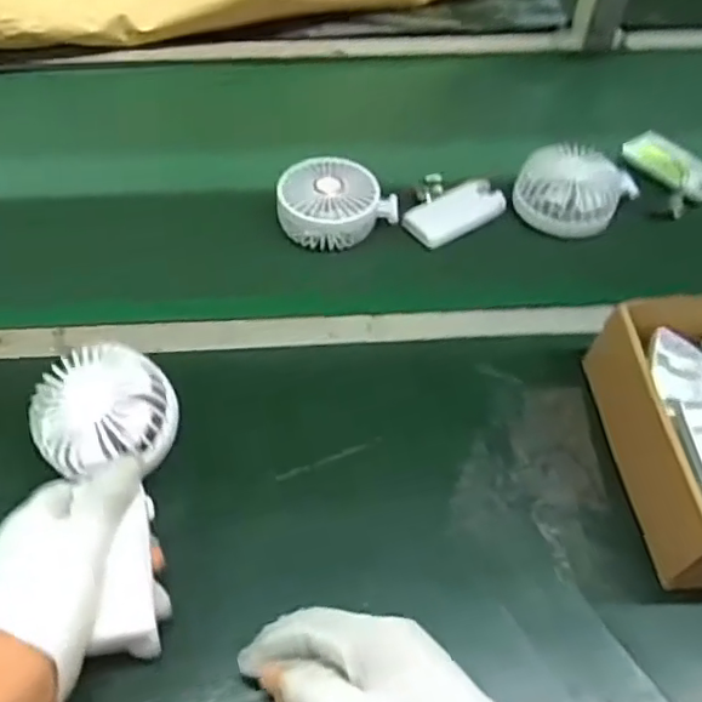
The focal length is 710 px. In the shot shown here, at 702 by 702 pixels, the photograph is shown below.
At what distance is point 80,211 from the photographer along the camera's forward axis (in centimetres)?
66.7

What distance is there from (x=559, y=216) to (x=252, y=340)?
291 mm

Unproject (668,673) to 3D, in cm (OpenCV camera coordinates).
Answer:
(18.1, 18.6, 43.0)

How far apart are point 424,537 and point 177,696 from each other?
0.579ft

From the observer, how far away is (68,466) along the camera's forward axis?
16.21 inches

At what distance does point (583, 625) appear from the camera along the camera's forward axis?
43.1 cm

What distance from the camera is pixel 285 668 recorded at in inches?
14.15

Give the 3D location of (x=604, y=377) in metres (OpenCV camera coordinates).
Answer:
(0.171, 0.018, 0.506)

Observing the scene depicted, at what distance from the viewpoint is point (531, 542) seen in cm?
46.0

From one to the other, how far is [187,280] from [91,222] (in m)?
0.108

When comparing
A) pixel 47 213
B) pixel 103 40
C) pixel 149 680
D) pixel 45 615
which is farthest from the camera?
pixel 103 40

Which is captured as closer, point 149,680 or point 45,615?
point 45,615

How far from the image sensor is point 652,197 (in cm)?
67.4

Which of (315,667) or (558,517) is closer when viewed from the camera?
(315,667)

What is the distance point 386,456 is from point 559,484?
0.116 meters

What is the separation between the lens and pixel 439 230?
2.079ft

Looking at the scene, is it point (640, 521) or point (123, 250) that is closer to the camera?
point (640, 521)

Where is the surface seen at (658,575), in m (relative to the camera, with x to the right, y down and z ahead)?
(0.187, 0.138, 0.458)

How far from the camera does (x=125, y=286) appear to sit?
682mm

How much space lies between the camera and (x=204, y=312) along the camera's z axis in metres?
0.689

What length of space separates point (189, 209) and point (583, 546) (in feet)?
1.466

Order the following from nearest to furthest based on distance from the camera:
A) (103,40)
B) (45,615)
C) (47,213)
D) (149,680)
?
(45,615) < (149,680) < (47,213) < (103,40)

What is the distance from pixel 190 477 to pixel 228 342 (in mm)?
104
